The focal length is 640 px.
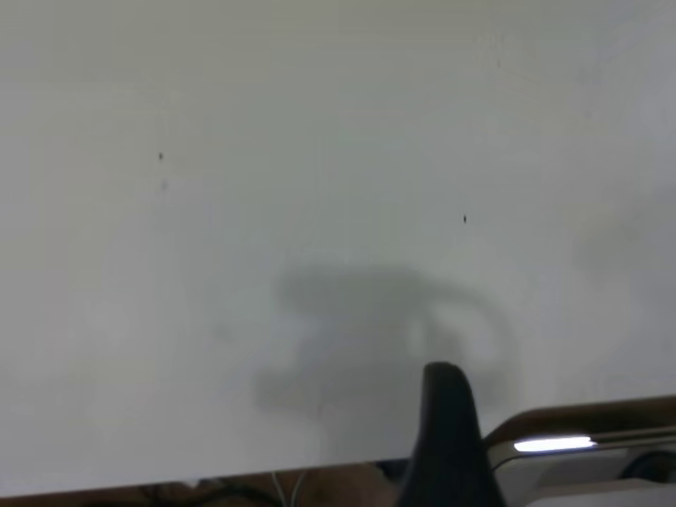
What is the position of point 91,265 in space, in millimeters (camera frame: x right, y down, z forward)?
(-181, 3, 465)

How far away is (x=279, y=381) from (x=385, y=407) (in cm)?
7.5

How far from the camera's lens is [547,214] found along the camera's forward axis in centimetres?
44.1

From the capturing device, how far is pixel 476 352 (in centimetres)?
44.1

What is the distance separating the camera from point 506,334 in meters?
0.440

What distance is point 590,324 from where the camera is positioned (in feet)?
1.431

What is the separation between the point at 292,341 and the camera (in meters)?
0.452

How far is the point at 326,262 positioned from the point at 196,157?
0.119 m

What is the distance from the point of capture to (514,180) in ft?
1.455

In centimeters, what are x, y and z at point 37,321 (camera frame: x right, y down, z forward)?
(-22.0, 4.3, 46.8)

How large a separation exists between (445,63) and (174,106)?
7.60 inches

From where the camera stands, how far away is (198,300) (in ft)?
1.503

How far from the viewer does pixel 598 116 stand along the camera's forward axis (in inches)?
17.35

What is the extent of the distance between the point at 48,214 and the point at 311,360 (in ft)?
0.711

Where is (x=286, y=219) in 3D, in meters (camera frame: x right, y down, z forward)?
(-0.041, -0.030, 0.455)

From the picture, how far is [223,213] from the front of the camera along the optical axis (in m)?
0.459

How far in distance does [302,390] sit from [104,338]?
0.480ft

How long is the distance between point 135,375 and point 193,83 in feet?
0.694
